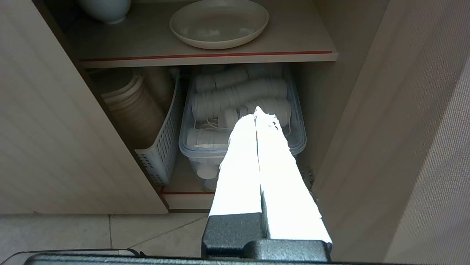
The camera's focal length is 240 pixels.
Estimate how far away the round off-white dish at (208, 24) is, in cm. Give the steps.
Physical size ≈ 19.6 cm
Edges: (170, 24), (266, 24)
Size in pixels = 266 - 170 = 96 px
Depth = focal length × physical size / size in pixels = 240 × 19.6 / 96 = 49.0 cm
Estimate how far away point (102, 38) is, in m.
0.502
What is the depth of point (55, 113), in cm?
38.2
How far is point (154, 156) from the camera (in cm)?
61.1
